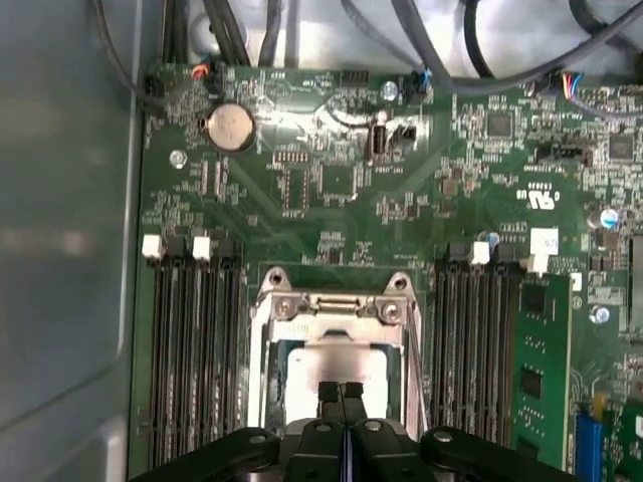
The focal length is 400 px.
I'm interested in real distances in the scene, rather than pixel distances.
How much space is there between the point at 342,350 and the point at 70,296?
4.13 inches

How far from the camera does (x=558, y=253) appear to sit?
18.2 centimetres

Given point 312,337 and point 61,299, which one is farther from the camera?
point 312,337

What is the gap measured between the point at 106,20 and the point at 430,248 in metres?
0.16

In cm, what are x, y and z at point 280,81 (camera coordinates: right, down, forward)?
(-1.8, -7.5, 18.2)

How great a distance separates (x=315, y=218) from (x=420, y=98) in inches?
2.78

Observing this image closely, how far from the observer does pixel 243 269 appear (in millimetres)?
179

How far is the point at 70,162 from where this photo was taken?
0.13 meters

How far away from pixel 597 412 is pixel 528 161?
115 millimetres

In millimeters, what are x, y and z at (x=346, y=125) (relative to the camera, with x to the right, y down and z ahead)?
(12, -55, 182)

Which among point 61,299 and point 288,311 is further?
point 288,311

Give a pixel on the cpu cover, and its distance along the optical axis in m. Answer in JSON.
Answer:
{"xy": [332, 306], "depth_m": 0.173}

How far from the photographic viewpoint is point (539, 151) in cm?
18.2

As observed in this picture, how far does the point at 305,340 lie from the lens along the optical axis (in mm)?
171

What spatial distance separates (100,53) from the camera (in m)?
0.15

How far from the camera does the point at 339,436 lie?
107 millimetres

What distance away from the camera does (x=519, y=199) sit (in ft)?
0.60

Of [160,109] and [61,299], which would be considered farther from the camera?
[160,109]
